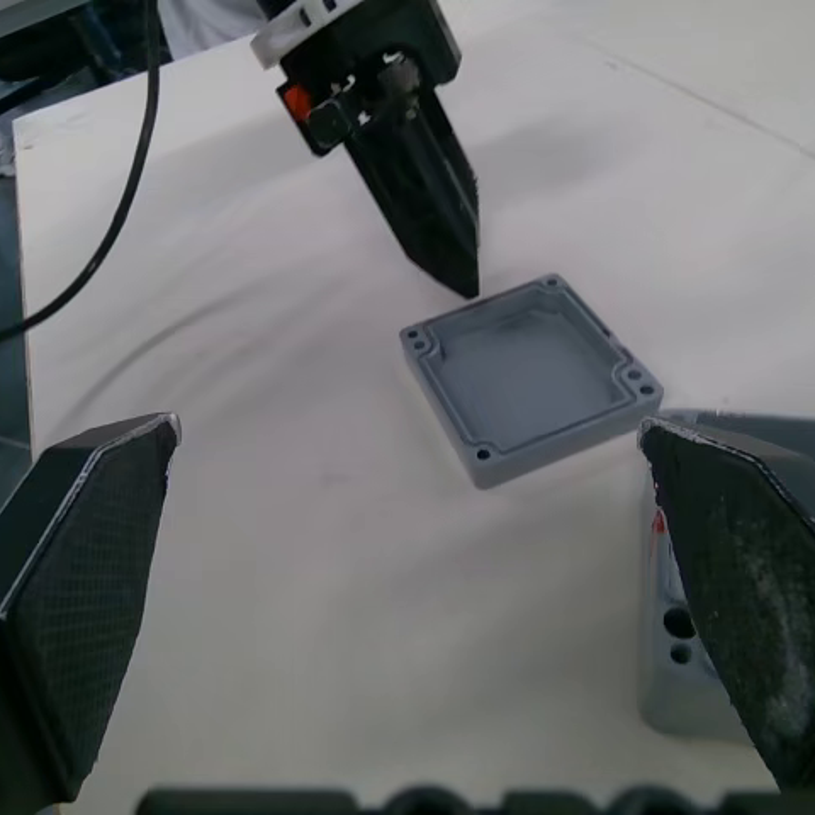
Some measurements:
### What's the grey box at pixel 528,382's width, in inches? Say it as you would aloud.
Three inches

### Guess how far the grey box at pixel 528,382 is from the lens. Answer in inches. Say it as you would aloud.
Ten inches

